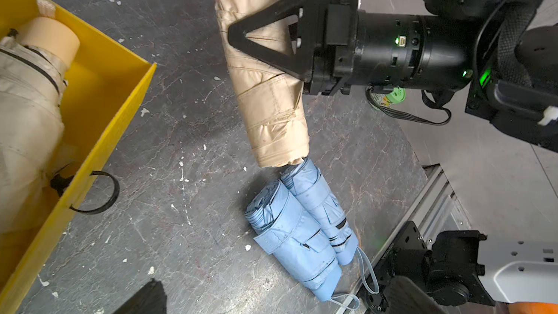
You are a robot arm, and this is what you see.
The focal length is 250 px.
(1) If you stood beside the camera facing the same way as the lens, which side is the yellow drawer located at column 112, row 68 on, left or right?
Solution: Left.
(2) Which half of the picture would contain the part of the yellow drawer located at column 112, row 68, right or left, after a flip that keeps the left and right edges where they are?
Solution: Left.
